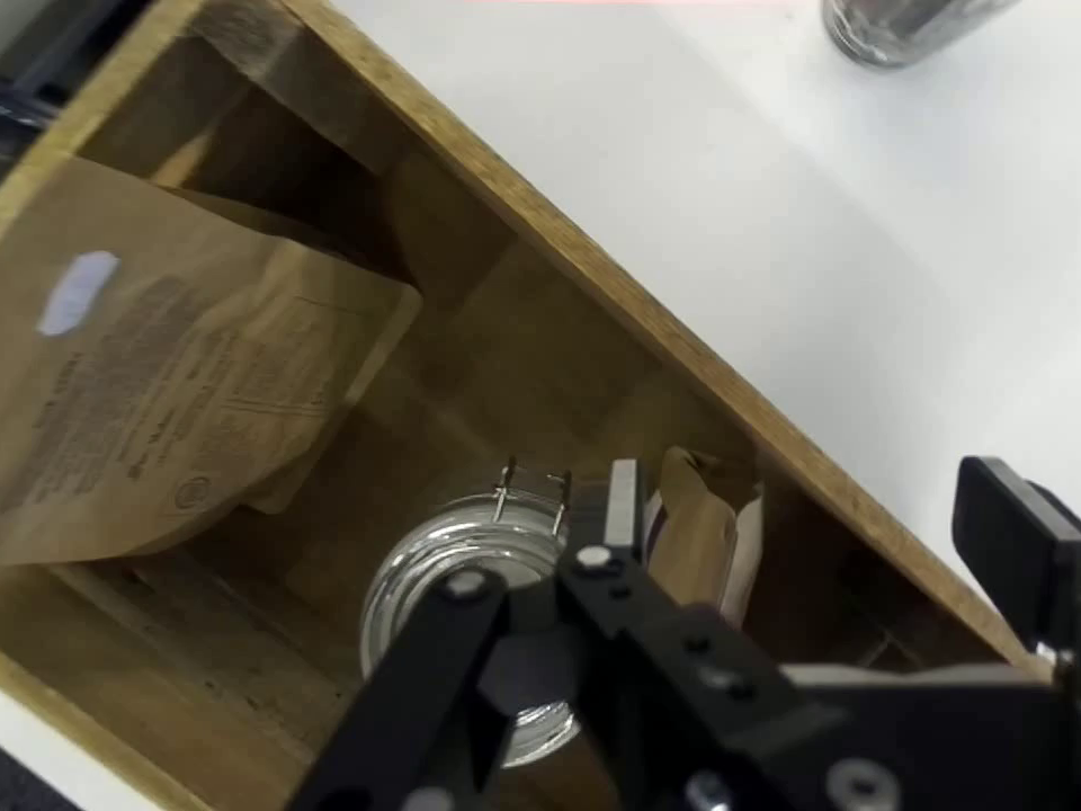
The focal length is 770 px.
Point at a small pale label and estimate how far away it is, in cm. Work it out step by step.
Pixel: (78, 293)
Edge pixels: (48, 335), (104, 251)
Apparent size = √((104 - 48)² + (335 - 251)²) = 101 px
Actual size ≈ 2.6 cm
Distance from the camera = focal length · actual size / apparent size = 770 · 2.6 / 101 = 19.8 cm
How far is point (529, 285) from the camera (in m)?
0.365
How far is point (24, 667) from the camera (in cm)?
23.2
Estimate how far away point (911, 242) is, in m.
0.382
